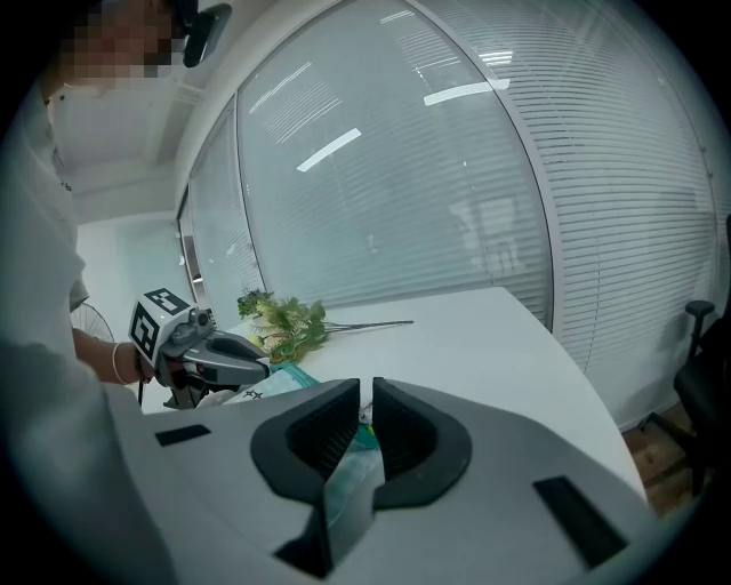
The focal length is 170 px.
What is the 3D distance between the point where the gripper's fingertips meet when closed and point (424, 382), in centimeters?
10.2

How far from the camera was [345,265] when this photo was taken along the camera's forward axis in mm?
569

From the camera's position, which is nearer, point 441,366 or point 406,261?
point 441,366

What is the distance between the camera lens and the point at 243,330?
0.662 m

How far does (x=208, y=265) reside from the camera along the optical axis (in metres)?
1.122

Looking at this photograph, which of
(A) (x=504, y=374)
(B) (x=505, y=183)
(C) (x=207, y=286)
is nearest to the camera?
(A) (x=504, y=374)

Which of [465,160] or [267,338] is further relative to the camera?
[465,160]

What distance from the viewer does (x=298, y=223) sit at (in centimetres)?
60.3

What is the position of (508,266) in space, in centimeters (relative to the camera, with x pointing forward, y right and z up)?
(36.3, 36.2, 7.2)

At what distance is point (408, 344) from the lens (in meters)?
0.255

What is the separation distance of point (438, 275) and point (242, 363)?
466mm

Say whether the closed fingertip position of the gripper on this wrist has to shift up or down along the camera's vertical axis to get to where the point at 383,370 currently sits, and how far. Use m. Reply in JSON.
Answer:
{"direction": "down", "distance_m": 0.044}

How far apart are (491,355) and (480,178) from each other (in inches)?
16.39

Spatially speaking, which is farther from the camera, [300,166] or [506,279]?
[300,166]

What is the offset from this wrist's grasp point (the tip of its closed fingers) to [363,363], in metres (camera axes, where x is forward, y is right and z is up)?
(0.128, 0.003, -0.045)

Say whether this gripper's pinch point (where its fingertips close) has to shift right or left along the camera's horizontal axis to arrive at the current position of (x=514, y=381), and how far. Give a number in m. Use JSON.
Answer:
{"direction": "right", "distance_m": 0.148}

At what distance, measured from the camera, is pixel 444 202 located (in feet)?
1.282

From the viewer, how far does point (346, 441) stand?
0.263ft

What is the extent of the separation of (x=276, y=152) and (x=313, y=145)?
0.212m

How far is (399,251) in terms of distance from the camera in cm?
48.2

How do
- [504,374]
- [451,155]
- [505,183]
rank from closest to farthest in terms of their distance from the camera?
1. [504,374]
2. [505,183]
3. [451,155]

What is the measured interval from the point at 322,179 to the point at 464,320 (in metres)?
0.589

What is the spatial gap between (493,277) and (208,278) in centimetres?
187.5

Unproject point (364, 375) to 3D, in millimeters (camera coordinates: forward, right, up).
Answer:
(208, -2, -102)

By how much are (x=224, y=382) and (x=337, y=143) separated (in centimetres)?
67.3

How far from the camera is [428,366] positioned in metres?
0.193

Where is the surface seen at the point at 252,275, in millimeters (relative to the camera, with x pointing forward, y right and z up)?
(820, -605, 102)
